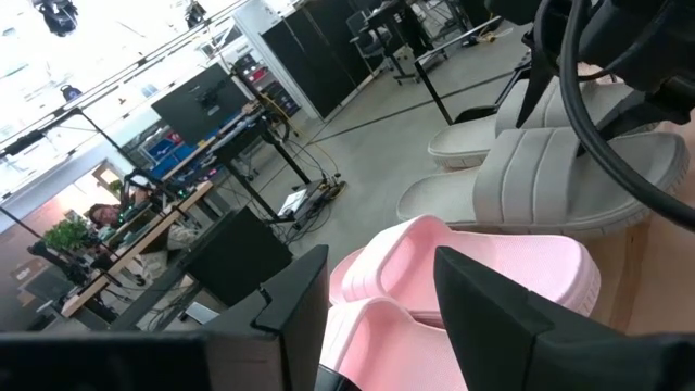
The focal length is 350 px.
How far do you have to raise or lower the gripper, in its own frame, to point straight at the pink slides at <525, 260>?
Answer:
7.3 centimeters down
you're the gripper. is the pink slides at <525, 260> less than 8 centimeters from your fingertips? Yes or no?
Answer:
no
